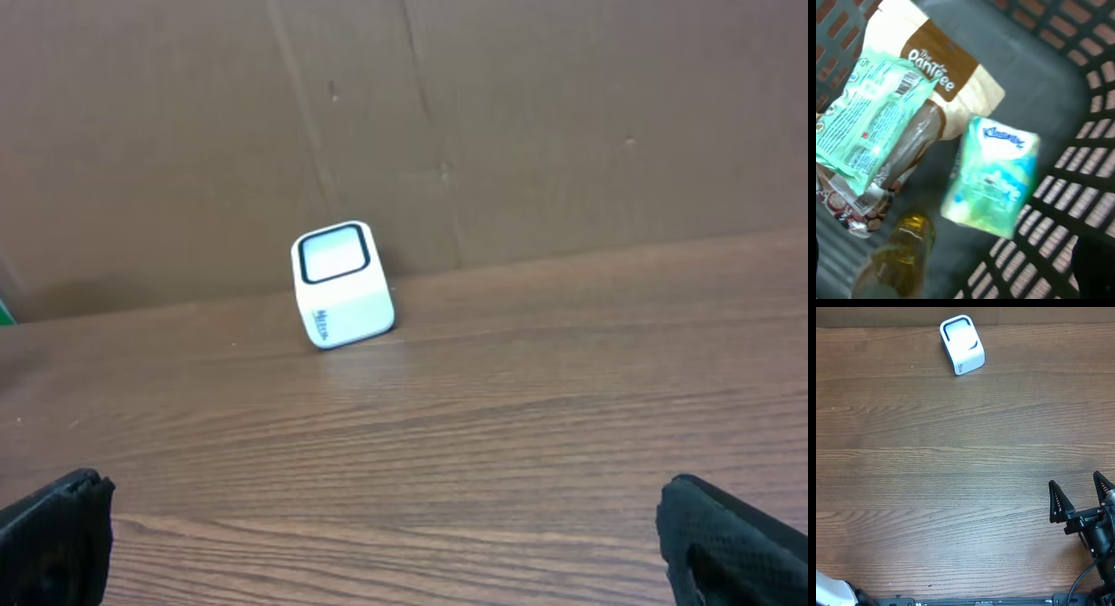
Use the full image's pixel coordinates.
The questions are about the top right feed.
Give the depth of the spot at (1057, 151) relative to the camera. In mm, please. ~293 mm
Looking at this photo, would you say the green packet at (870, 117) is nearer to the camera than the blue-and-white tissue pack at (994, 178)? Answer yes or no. no
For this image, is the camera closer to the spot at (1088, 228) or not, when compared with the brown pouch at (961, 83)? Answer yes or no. yes
